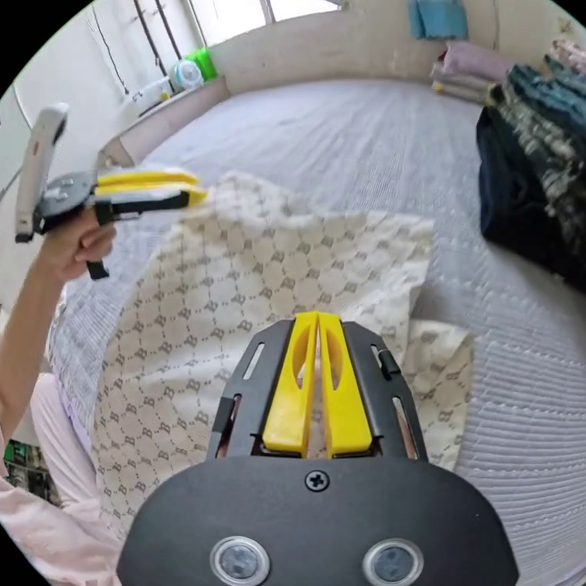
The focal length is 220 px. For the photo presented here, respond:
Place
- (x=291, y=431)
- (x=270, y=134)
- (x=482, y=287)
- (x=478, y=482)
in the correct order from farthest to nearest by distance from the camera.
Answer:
(x=270, y=134) → (x=482, y=287) → (x=478, y=482) → (x=291, y=431)

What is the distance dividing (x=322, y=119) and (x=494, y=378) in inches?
30.67

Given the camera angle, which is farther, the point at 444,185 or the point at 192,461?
the point at 444,185

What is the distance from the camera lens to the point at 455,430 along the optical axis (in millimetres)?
123

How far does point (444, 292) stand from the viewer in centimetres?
20.9

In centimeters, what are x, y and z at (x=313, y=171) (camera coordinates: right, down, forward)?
(3.5, -24.3, 40.0)

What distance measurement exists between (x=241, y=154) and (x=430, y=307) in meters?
0.611

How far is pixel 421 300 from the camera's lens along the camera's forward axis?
0.212m

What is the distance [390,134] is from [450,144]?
0.504 feet

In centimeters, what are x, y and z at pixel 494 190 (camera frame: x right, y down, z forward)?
(28.0, -15.8, 20.8)

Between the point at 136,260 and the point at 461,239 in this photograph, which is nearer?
the point at 461,239

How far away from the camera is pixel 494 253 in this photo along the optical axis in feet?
0.696

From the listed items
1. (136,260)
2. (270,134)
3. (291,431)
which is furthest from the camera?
(270,134)

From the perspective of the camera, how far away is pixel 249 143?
1.922 ft

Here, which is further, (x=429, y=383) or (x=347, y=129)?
(x=347, y=129)

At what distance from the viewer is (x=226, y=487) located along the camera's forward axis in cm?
3.9

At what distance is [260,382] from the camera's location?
0.075 m

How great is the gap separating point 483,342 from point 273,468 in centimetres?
24.0

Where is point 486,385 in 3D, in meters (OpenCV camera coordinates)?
(0.190, 0.088, 0.146)

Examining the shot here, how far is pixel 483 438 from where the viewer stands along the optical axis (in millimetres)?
122

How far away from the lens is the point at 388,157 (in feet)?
1.232

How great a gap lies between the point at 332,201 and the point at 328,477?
356 millimetres

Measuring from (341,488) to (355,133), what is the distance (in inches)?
25.57
